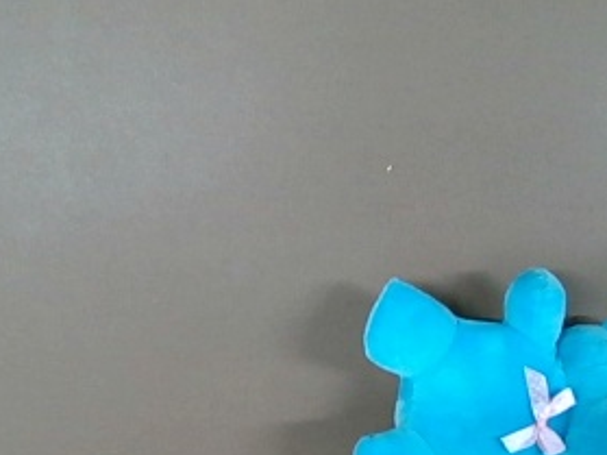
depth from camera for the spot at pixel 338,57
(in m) 0.534 metres, roughly.
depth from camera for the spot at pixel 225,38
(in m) 0.535 metres, roughly.
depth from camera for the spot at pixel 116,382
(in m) 0.545 metres, roughly.
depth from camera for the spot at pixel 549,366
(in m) 0.485 metres, roughly.
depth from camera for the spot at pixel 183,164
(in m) 0.539 metres, roughly.
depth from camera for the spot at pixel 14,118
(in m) 0.539 metres, roughly.
